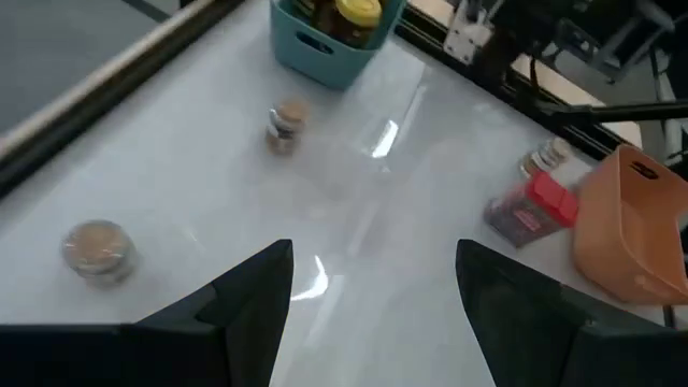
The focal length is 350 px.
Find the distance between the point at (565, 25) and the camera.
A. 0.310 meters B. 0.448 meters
B
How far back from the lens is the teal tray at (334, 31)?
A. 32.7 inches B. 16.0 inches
B
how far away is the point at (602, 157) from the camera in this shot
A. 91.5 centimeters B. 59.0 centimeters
B
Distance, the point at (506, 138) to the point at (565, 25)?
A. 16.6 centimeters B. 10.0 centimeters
A
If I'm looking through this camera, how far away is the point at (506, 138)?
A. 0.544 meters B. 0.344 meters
A
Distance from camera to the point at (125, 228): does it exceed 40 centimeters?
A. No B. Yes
A
